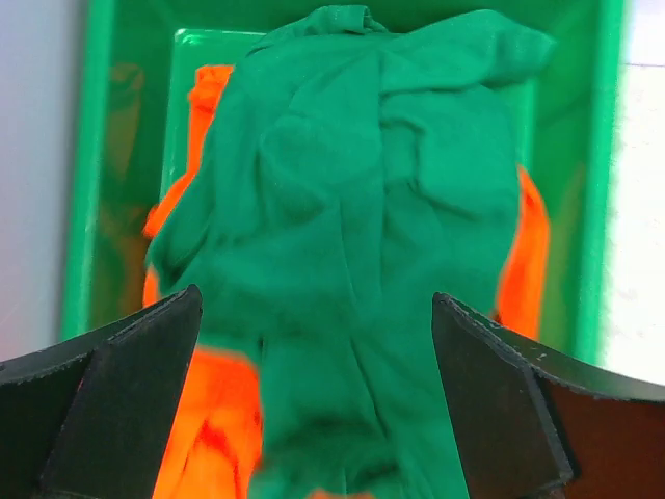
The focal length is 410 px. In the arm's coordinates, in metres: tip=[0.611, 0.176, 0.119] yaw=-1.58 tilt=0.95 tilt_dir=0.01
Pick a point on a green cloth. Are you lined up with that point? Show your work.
Green cloth: pixel (354, 192)
Spot straight below the gripper: (320, 296)
Offset right in the image ≈ 0.015 m
Offset up in the image ≈ 0.048 m
Image right, in the arm's axes = (cos(yaw), sin(yaw)) = (cos(-1.58), sin(-1.58)) = (-0.009, -1.000)
Image up, in the arm's axes = (-sin(yaw), cos(yaw)) = (1.000, -0.009)
Move = offset right × image right + offset up × image up = 0.015 × (-0.009, -1.000) + 0.048 × (1.000, -0.009) = (0.048, -0.015) m
New position = tip + move = (0.611, 0.176) + (0.048, -0.015) = (0.659, 0.161) m
Length of the move = √(0.048² + (-0.015)²) = 0.050 m
Lined up (within 0.02 m)? 0.050 ≥ 0.02, so no
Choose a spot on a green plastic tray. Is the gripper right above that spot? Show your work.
Green plastic tray: pixel (149, 46)
Spot straight below the gripper: (320, 296)
Offset right in the image ≈ -0.094 m
Offset up in the image ≈ 0.130 m
Image right, in the arm's axes = (cos(yaw), sin(yaw)) = (cos(-1.58), sin(-1.58)) = (-0.009, -1.000)
Image up, in the arm's axes = (-sin(yaw), cos(yaw)) = (1.000, -0.009)
Move = offset right × image right + offset up × image up = -0.094 × (-0.009, -1.000) + 0.130 × (1.000, -0.009) = (0.131, 0.093) m
New position = tip + move = (0.611, 0.176) + (0.131, 0.093) = (0.742, 0.269) m
Length of the move = √(0.131² + 0.093²) = 0.161 m
Lined up (within 0.02 m)? 0.161 ≥ 0.02, so no
